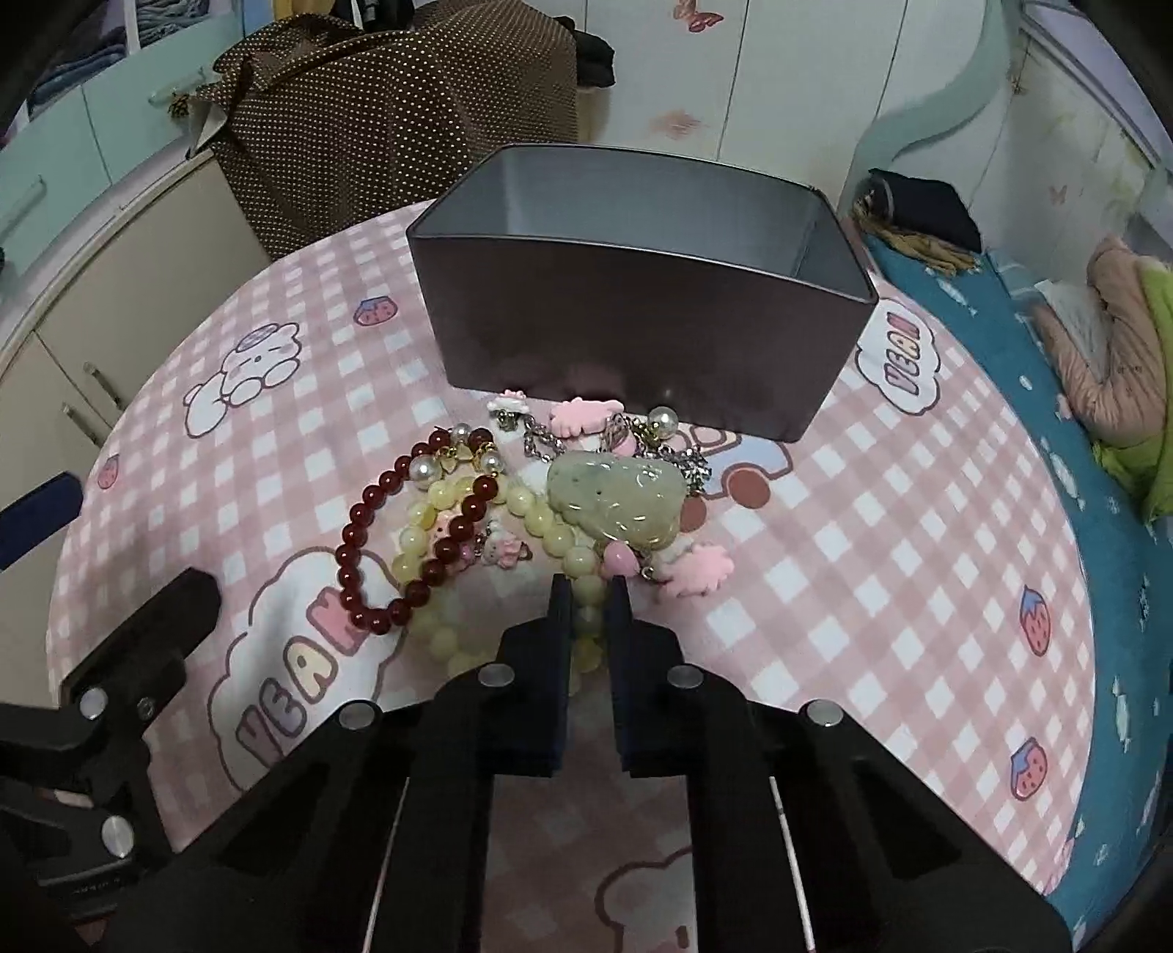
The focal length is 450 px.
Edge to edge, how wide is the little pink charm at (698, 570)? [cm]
1.5
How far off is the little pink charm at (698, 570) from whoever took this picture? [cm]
13.2
